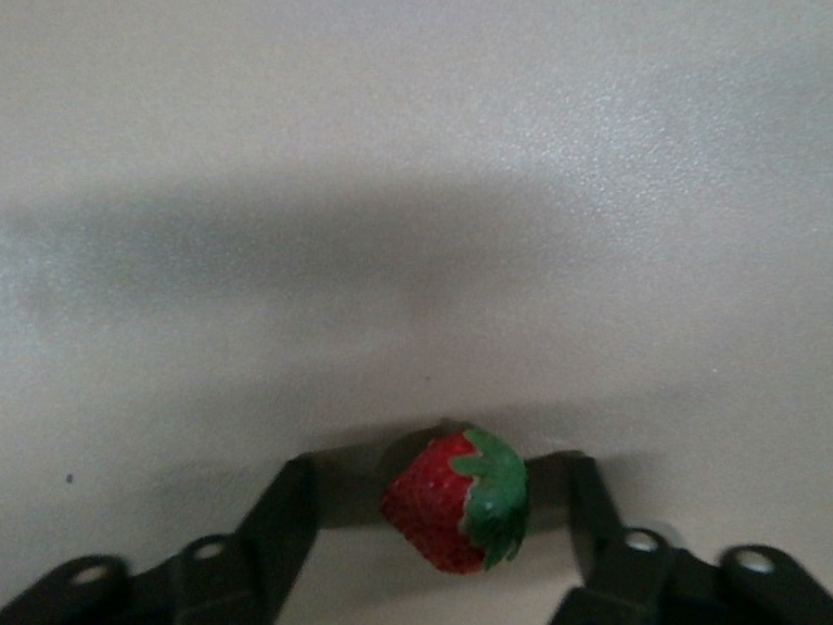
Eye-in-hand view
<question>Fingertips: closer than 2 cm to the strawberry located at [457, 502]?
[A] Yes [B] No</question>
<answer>[B]</answer>
